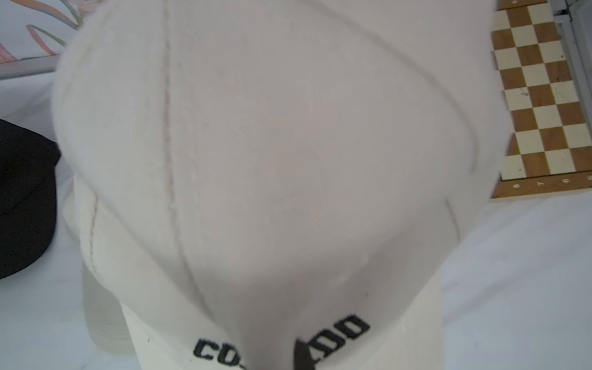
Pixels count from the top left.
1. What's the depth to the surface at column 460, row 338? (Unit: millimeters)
335 millimeters
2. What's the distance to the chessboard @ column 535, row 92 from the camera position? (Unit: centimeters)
35.9 centimeters
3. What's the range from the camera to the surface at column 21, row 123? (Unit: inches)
17.7 inches
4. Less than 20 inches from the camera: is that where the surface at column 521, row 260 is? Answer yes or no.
Yes
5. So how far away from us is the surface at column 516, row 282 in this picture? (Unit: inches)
13.5 inches
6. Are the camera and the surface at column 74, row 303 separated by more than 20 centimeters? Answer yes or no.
Yes
